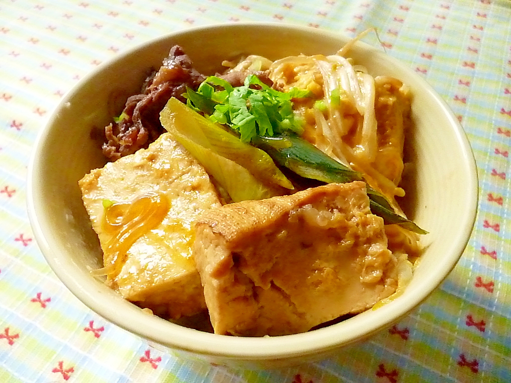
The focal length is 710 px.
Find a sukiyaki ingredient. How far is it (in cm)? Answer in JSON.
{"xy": [293, 261], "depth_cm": 22.2}
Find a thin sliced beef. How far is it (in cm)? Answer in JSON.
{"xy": [150, 105], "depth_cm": 28.4}
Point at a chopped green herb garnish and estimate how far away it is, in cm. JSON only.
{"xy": [247, 106], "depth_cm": 26.3}
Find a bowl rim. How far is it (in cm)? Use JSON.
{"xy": [217, 340], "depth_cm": 20.8}
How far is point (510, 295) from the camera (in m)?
0.278
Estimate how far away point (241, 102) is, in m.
0.262
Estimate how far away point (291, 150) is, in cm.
25.6
